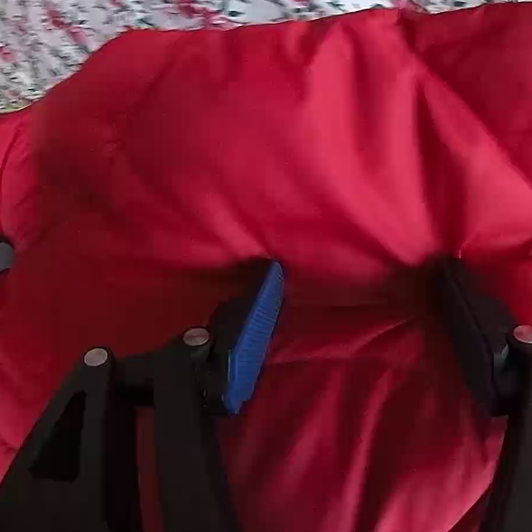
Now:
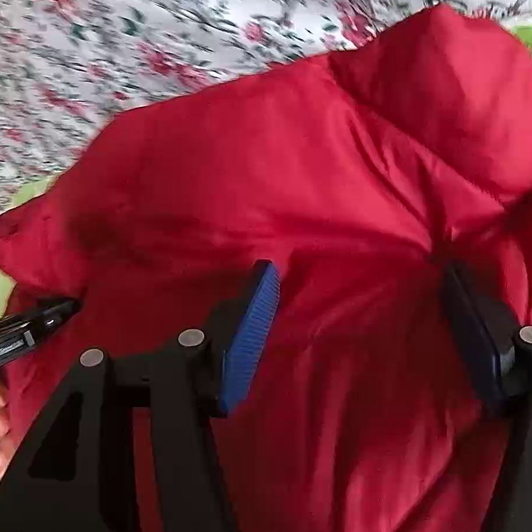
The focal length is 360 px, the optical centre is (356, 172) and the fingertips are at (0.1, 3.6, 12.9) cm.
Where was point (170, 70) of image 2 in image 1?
[194, 13]
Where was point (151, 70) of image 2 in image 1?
[173, 10]
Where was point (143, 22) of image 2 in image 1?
out of view
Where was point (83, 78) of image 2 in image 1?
[96, 4]
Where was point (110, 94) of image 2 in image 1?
[120, 26]
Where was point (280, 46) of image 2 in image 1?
[322, 13]
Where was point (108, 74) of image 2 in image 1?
[125, 4]
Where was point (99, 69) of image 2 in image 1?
out of view
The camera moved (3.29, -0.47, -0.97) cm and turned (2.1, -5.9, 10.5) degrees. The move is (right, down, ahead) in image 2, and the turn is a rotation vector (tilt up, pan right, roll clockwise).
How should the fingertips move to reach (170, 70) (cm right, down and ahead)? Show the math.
In image 1: (194, 13)
Lens distortion: noticeable, but triangulation still works here
Corrected for the turn = (194, 13) rotated by (-2.1, 5.9, -10.5) degrees = (215, 62)
Parallax in x = 215 - 170 = 45 px
Pixels from centre = 215 - 356 = -141 px
Depth = (focal length × move right - pixels from centre × move ahead) / parallax = (360 × 3.29 - (-141) × (-0.97)) / 45 = (1184.4 - 136.77) / 45 = 1047.63 / 45 = 23.3 cm
Right of the camera ≈ -13.8 cm
Down from the camera ≈ -7.6 cm
Offset = (right, down, depth) - fingertips = (-13.8, -7.6, 23.3) - (0.1, 3.6, 12.9) = (-13.9, -11.2, 10.4) cm
If I closed now, would that point be between the fingertips? no
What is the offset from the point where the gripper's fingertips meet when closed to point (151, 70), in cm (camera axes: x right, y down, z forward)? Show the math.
In image 1: (173, 10)
Lens distortion: noticeable, but triangulation still works here
Corrected for the turn = (173, 10) rotated by (-2.1, 5.9, -10.5) degrees = (196, 63)
Parallax in x = 196 - 151 = 45 px
Pixels from centre = 196 - 356 = -160 px
Depth = (focal length × move right - pixels from centre × move ahead) / parallax = (360 × 3.29 - (-160) × (-0.97)) / 45 = (1184.4 - 155.2) / 45 = 1029.2 / 45 = 22.9 cm
Right of the camera ≈ -15.2 cm
Down from the camera ≈ -7.6 cm
Offset = (right, down, depth) - fingertips = (-15.2, -7.6, 22.9) - (0.1, 3.6, 12.9) = (-15.3, -11.2, 10.0) cm
If I closed now, would that point be between the fingertips? no
